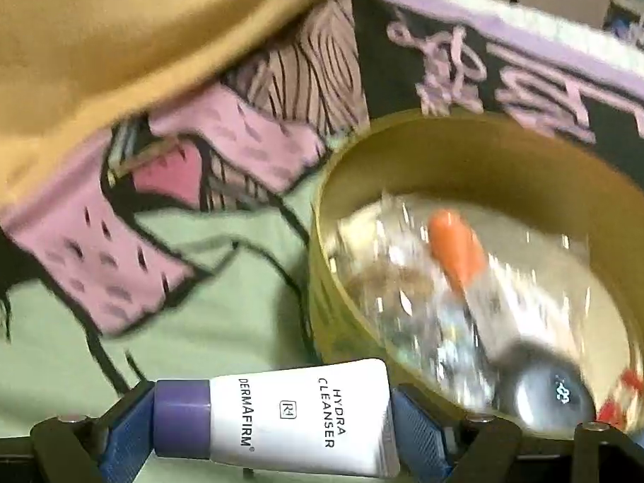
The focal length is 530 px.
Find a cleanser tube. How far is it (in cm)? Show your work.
Location: (283, 419)
Edges: (153, 442), (392, 417)
Apparent size = √((392 - 153)² + (442 - 417)²) = 240 px
Physical size ≈ 6.3 cm
Depth = focal length × physical size / apparent size = 530 × 6.3 / 240 = 13.9 cm
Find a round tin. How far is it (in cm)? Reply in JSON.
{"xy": [460, 132], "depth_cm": 40.5}
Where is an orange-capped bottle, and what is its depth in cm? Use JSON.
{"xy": [453, 245], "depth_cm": 35.6}
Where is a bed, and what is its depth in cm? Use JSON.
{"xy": [57, 316], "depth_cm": 32.3}
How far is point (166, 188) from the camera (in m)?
0.40
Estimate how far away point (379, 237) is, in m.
0.36
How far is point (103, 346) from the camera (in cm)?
30.8
